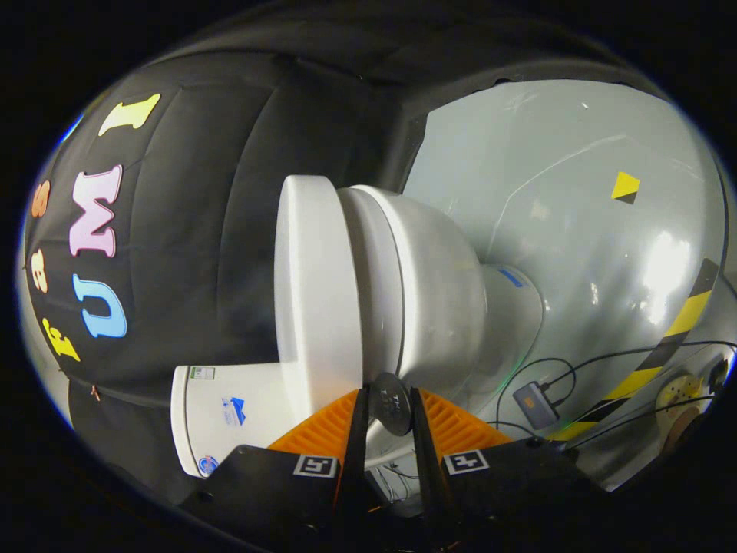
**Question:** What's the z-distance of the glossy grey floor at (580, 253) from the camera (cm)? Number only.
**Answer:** 26.6

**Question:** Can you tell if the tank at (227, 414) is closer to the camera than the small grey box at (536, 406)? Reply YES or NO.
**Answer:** NO.

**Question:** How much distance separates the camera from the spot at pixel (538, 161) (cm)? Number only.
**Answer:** 34.1

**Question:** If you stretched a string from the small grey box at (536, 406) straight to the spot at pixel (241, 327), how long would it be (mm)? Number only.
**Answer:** 956

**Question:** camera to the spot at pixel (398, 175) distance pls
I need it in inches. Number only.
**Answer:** 34.0

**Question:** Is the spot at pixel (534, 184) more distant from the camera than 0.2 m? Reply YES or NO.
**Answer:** YES.

